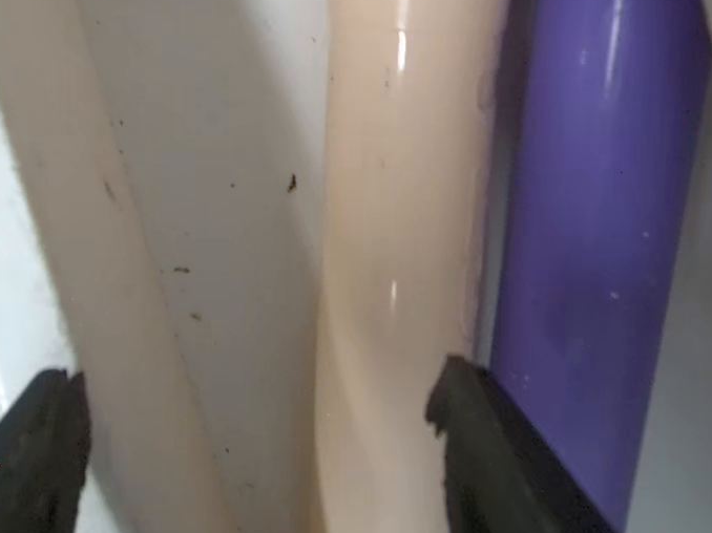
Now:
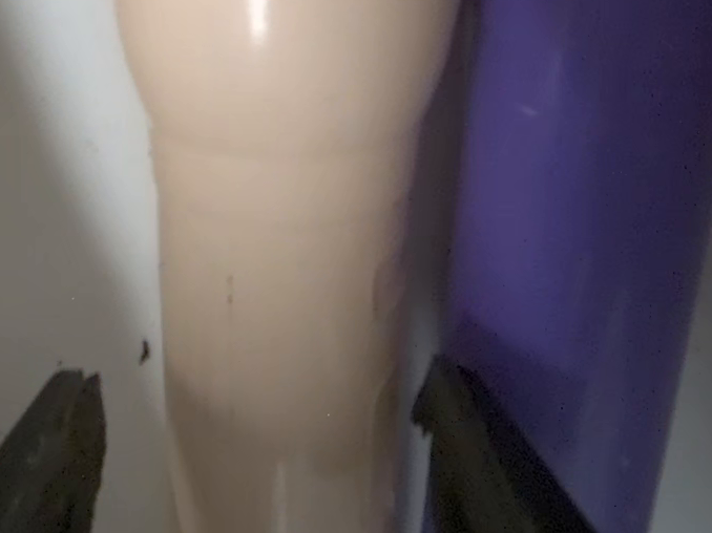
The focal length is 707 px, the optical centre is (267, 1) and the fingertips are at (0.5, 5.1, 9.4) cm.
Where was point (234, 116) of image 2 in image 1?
out of view
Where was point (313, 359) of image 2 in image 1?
[439, 130]
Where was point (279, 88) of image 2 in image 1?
out of view
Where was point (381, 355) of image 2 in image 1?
[483, 143]
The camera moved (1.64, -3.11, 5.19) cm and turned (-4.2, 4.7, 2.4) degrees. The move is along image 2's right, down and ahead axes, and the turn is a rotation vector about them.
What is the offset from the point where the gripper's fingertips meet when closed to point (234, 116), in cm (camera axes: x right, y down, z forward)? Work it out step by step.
Same point in image 1: out of view, so can't triangulate
Depth by eye ≈ 7.6 cm
Right of the camera = (x − centre x) × depth / focal length = (234 − 267) × 7.6 / 707 = -0.4 cm
Down from the camera = (y − centre y) × depth / focal length = (116 − 1) × 7.6 / 707 = 1.2 cm
From the fingertips = (right, down, depth) − fingertips = (-0.4, 1.2, 7.6) − (0.5, 5.1, 9.4) = (-0.9, -3.9, -1.8) cm
Between the fingers? no
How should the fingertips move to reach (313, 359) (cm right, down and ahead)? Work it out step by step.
Same point in image 1: (439, 130)
Lens distortion: small
With the camera's turn undone = (439, 130) rotated by (4.2, -4.7, -2.4) degrees = (381, 69)
Parallax in y = 69 − 359 = -290 px
Pixels from centre = 69 − 1 = 68 px
Depth = (focal length × move down − pixels from centre × move ahead) / parallax = (707 × (-3.11) − 68 × 5.19) / (-290) = (-2198.77 − 352.92) / (-290) = -2551.69 / (-290) = 8.8 cm
Right of the camera ≈ 0.6 cm
Down from the camera ≈ 4.2 cm
From the fingertips = (right, down, depth) − fingertips = (0.6, 4.2, 8.8) − (0.5, 5.1, 9.4) = (0.1, -0.9, -0.6) cm
Between the fingers? maybe
